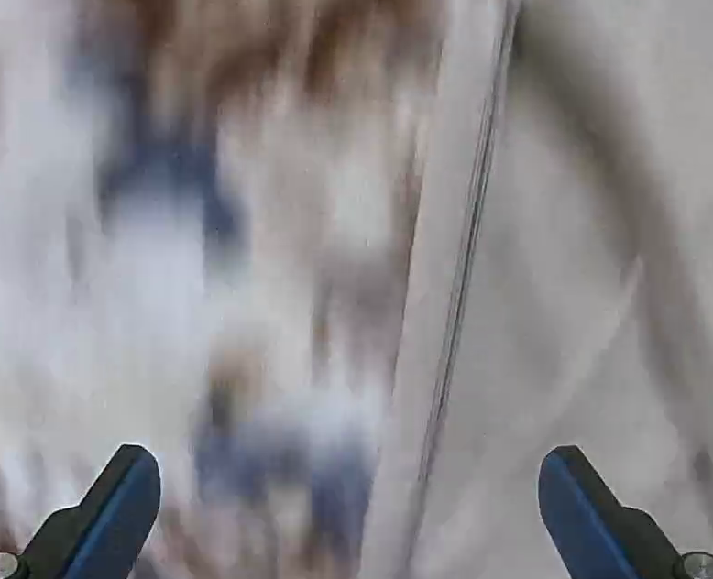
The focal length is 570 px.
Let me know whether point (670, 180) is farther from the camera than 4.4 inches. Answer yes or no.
Yes.
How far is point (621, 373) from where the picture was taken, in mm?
200 millimetres.
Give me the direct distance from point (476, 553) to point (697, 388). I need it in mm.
116 millimetres.
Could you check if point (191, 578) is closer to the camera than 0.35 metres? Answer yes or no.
Yes.
